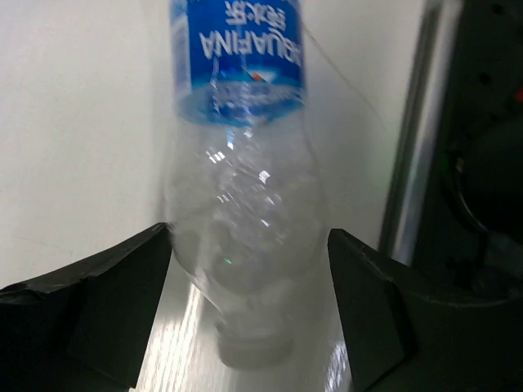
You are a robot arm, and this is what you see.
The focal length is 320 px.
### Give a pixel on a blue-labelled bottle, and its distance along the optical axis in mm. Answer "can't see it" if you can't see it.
(241, 188), 149 millimetres

